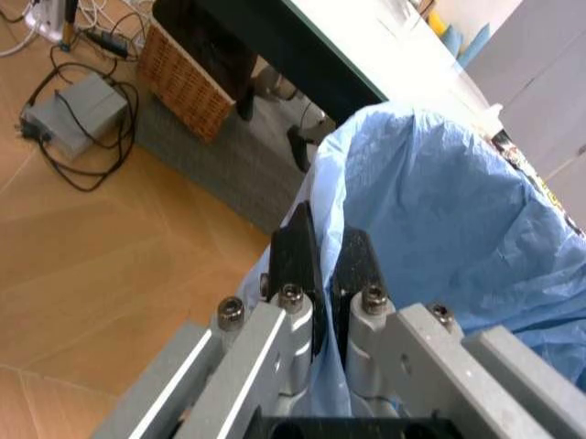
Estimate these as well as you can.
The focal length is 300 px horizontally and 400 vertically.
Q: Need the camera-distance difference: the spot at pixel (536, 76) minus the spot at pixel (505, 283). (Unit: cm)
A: Approximately 118.4 cm
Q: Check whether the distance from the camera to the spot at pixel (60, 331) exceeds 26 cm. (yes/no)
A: Yes
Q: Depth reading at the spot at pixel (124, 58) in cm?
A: Approximately 112.3 cm
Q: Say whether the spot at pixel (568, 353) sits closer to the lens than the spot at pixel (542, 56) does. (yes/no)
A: Yes
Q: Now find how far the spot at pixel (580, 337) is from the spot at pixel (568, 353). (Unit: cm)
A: Approximately 0.9 cm
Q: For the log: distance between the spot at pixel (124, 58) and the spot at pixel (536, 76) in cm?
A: Approximately 181.4 cm
